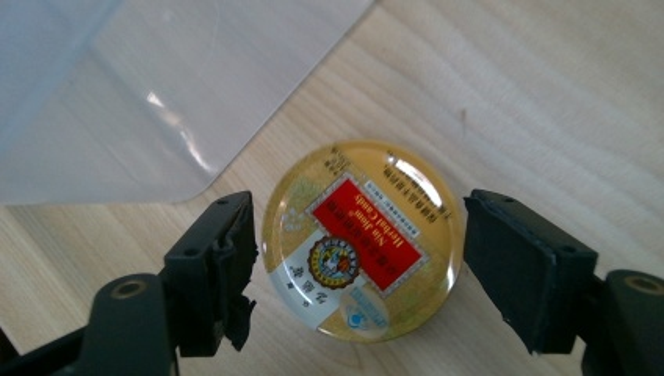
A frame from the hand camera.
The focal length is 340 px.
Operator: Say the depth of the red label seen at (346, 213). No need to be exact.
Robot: The camera is 12 centimeters from the red label seen at (346, 213).
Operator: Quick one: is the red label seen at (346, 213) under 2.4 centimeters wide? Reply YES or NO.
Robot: YES.
